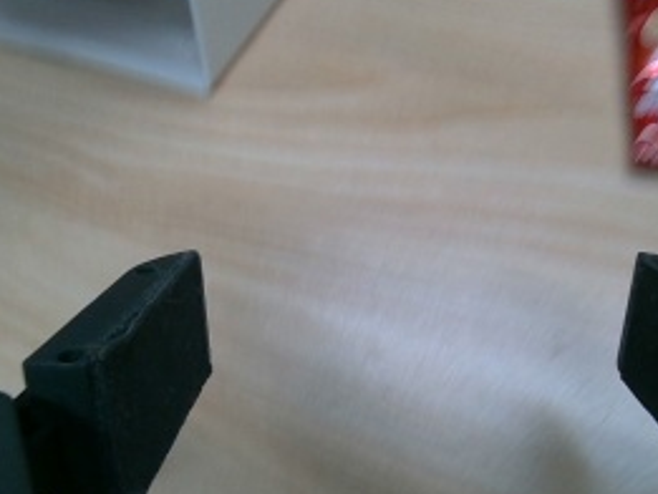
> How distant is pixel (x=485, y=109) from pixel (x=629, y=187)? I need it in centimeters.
approx. 4.8 centimeters
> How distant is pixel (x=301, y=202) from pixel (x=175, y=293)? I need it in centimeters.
approx. 7.0 centimeters
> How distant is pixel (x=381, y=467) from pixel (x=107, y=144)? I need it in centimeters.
approx. 12.6 centimeters
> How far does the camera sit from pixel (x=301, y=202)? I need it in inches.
approx. 6.0 inches
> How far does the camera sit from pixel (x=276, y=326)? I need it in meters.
approx. 0.133 meters
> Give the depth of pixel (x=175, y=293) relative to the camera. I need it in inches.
approx. 3.4 inches
